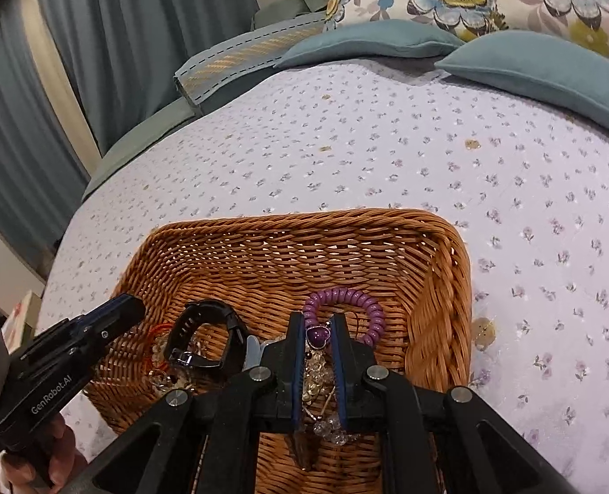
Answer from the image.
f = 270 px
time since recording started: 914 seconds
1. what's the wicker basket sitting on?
the flowery bedspread
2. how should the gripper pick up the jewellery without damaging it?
pinch it gently and lift slowly so the strands don't snag on the other pieces or the wicker.
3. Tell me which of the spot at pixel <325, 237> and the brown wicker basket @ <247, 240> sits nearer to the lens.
The spot at pixel <325, 237>.
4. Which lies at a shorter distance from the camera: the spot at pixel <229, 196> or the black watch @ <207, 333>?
The black watch @ <207, 333> is nearer the lens.
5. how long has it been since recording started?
914 seconds
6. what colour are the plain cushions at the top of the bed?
they're a dusty teal blue.
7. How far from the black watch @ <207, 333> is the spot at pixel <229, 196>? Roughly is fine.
I get 214 mm.
